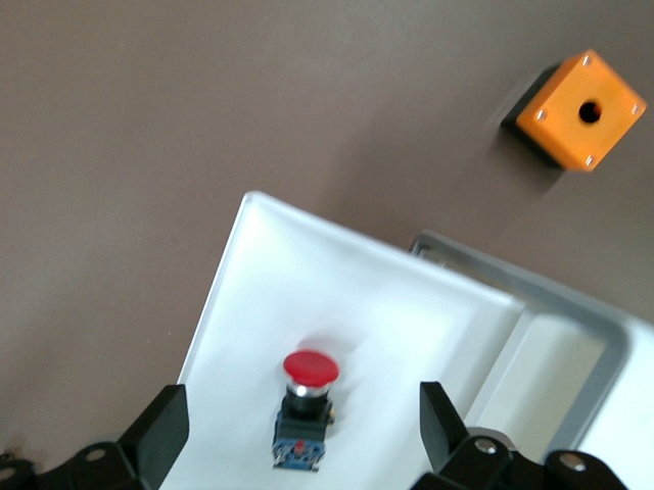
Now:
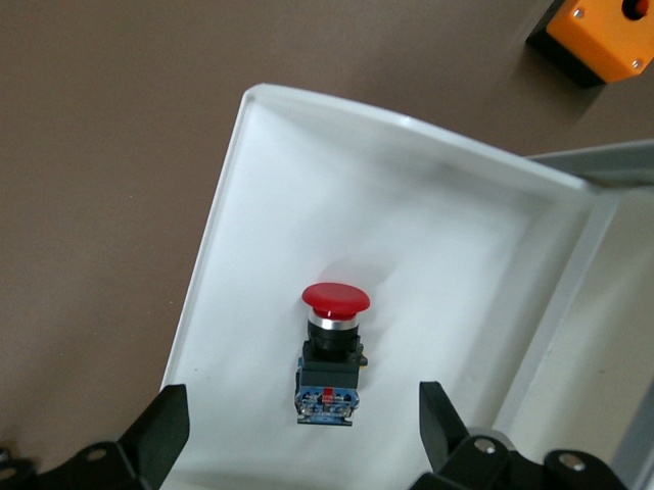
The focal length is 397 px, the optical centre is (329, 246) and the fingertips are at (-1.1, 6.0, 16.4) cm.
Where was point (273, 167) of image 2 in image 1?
[266, 254]
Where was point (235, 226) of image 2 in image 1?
[231, 300]
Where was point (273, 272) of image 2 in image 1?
[260, 338]
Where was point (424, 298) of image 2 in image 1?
[386, 366]
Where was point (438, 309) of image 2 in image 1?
[397, 376]
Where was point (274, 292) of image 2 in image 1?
[260, 354]
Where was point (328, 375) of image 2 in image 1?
[300, 431]
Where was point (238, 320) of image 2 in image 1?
[229, 376]
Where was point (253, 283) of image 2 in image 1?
[243, 347]
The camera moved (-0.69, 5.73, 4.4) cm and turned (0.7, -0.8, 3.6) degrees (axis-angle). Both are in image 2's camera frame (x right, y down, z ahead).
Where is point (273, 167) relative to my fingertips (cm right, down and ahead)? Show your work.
Same point in image 1: (266, 254)
Lens distortion: small
With the camera's turn undone = (266, 254) rotated by (-0.7, 0.8, -3.6) degrees = (272, 263)
Shift in y = 263 - 167 = 96 px
Pixels from centre = 263 - 246 = 17 px
Depth = (focal length * move down - pixels from centre * move ahead) / shift = (397 * 5.73 - 17 * 4.4) / 96 = (2274.81 - 74.8) / 96 = 2200.01 / 96 = 22.9 cm
Right of the camera = (x - centre x) * depth / focal length = (273 - 329) * 22.9 / 397 = -3.2 cm
Down from the camera = (y - centre y) * depth / focal length = (167 - 246) * 22.9 / 397 = -4.6 cm
Offset = (right, down, depth) - fingertips = (-3.2, -4.6, 22.9) - (-1.1, 6.0, 16.4) = (-2.1, -10.6, 6.5) cm
Would closing now pinch that exact spot? no
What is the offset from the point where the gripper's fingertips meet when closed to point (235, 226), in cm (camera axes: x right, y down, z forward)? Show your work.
Same point in image 1: (231, 300)
Lens distortion: small
With the camera's turn undone = (231, 300) rotated by (-0.7, 0.8, -3.6) degrees = (240, 311)
Shift in y = 311 - 226 = 85 px
Pixels from centre = 311 - 246 = 65 px
Depth = (focal length * move down - pixels from centre * move ahead) / shift = (397 * 5.73 - 65 * 4.4) / 85 = (2274.81 - 286) / 85 = 1988.81 / 85 = 23.4 cm
Right of the camera = (x - centre x) * depth / focal length = (235 - 329) * 23.4 / 397 = -5.5 cm
Down from the camera = (y - centre y) * depth / focal length = (226 - 246) * 23.4 / 397 = -1.2 cm
Offset = (right, down, depth) - fingertips = (-5.5, -1.2, 23.4) - (-1.1, 6.0, 16.4) = (-4.4, -7.2, 7.0) cm
Would closing now pinch that exact spot? no
